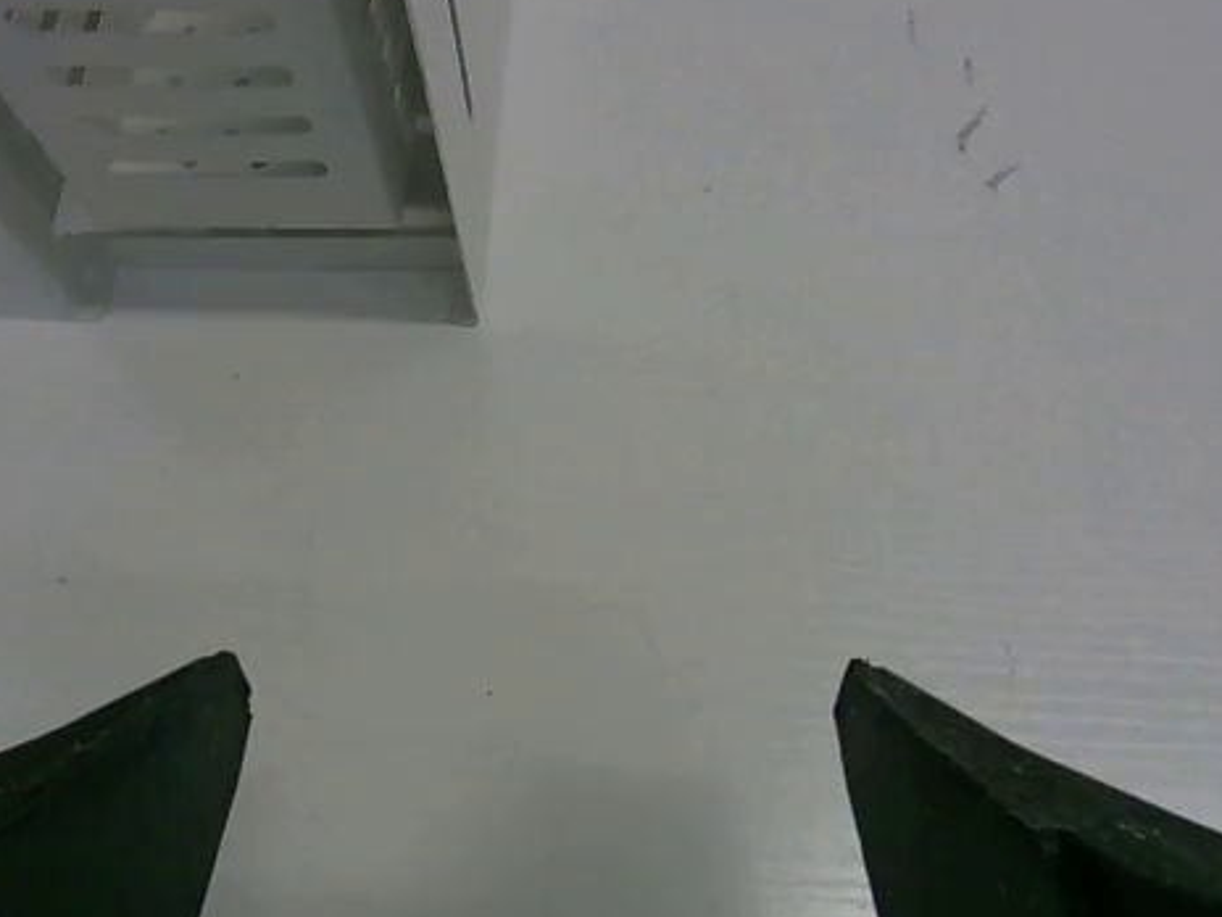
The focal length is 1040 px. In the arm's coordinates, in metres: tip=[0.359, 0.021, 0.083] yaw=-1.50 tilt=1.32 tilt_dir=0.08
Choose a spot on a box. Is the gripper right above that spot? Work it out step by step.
Box: at (235, 77)
Where the gripper would land: (573, 795)
Error right in the image ≈ -0.060 m
Error up in the image ≈ 0.123 m
Image right, in the arm's axes = (cos(yaw), sin(yaw)) = (cos(-1.50), sin(-1.50)) = (0.071, -0.997)
Image up, in the arm's axes = (-sin(yaw), cos(yaw)) = (0.997, 0.071)
Move = error right × image right + error up × image up = -0.060 × (0.071, -0.997) + 0.123 × (0.997, 0.071) = (0.118, 0.069) m
Target = tip + move = (0.359, 0.021) + (0.118, 0.069) = (0.477, 0.090) m
Length of the move = √(0.118² + 0.069²) = 0.137 m
Lined up (within 0.02 m)? 0.137 ≥ 0.02, so no
